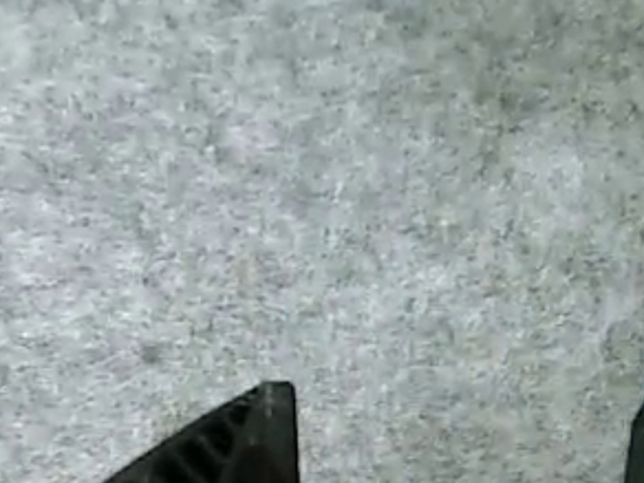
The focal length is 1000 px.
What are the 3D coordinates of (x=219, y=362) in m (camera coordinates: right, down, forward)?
(-0.018, 0.021, 0.176)

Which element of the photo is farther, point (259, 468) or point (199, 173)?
point (199, 173)

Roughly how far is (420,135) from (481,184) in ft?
0.04

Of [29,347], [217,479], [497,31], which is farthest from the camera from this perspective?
[29,347]

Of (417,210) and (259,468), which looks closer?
(259,468)

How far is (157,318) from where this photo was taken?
174mm

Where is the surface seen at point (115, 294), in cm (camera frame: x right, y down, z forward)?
(-3.5, 0.9, 17.3)

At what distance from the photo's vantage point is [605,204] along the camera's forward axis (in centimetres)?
16.5

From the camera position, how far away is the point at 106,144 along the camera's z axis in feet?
0.54

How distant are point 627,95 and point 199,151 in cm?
6.9

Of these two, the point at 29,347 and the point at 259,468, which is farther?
the point at 29,347

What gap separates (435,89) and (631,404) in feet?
0.22

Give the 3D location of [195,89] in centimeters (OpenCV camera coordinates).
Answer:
(-2.0, -2.4, 16.0)

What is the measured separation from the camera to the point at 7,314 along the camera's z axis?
0.572 feet

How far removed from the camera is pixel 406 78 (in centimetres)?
15.8

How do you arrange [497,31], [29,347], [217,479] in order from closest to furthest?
[217,479] → [497,31] → [29,347]

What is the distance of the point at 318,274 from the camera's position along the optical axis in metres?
0.17

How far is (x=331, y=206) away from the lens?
0.17 meters

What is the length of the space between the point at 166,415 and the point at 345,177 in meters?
0.06

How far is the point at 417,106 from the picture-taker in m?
0.16

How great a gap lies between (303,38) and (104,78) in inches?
1.27

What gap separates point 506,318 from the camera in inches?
6.79

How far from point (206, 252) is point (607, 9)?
75mm
